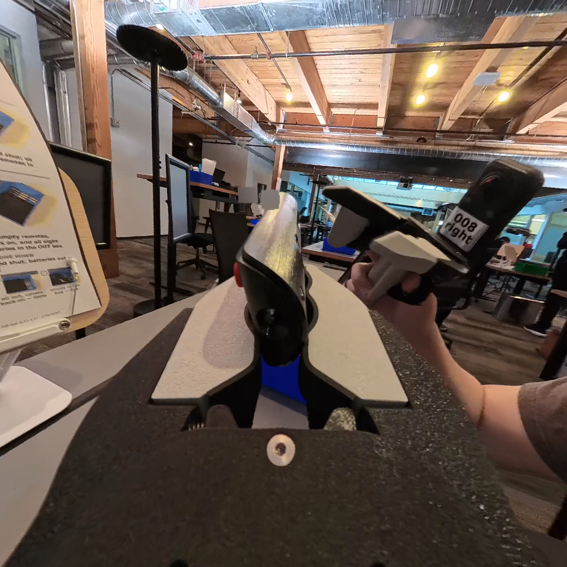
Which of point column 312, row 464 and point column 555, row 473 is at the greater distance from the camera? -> Point column 555, row 473.
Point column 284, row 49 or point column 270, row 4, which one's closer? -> Point column 270, row 4.
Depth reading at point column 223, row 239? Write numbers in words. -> Five feet.
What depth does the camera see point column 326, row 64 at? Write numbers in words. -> Thirteen feet.
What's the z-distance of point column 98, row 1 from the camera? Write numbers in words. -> Seven feet.
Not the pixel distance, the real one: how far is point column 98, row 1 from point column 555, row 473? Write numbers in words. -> Twelve feet.
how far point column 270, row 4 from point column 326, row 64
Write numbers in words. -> Eight feet.
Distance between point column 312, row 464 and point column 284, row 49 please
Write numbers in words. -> Seventeen feet.
